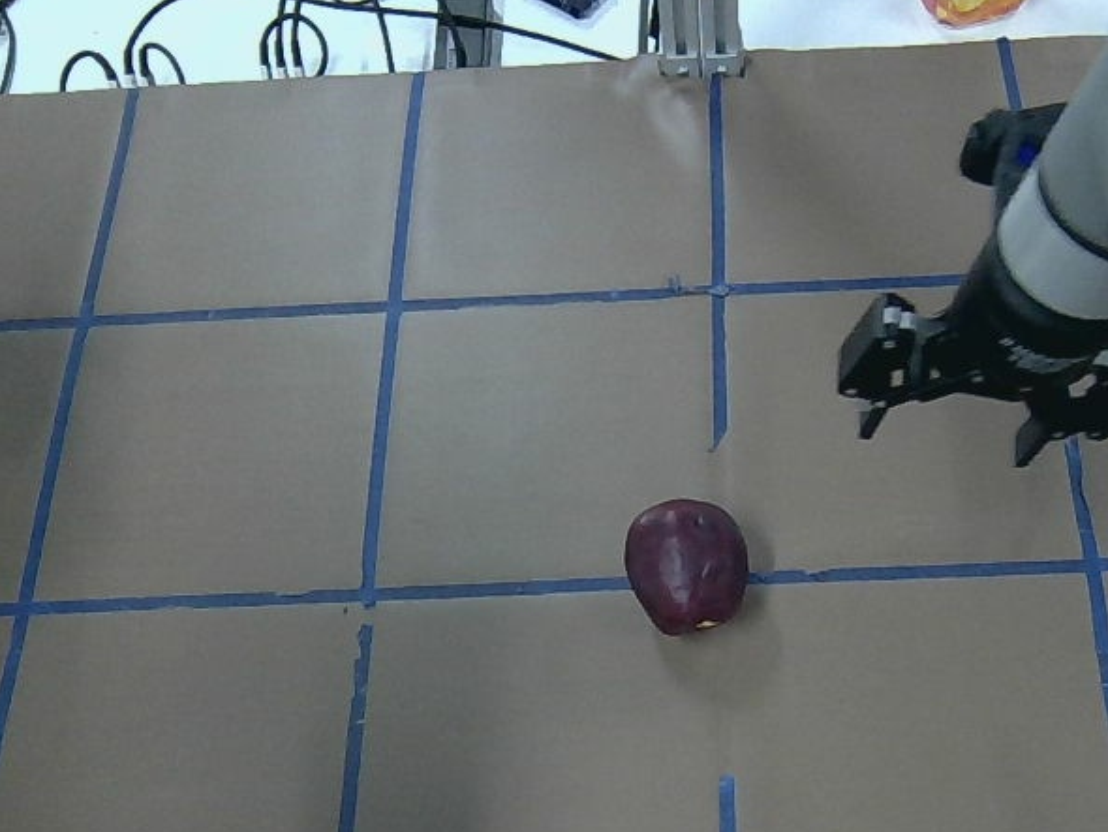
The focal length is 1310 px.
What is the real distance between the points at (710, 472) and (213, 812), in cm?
39.7
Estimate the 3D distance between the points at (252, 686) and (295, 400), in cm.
22.5
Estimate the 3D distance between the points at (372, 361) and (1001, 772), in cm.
54.1
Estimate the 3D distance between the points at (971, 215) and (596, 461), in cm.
34.6
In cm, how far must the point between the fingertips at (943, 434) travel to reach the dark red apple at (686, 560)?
17.8
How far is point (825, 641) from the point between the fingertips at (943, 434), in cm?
17.9
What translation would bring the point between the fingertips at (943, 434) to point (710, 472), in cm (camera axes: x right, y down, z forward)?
-13.0, 0.4, 17.4
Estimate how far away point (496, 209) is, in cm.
103.1
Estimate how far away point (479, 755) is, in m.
0.84
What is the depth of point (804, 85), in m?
1.06
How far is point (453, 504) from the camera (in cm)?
92.1
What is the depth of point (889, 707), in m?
0.84
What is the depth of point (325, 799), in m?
0.83
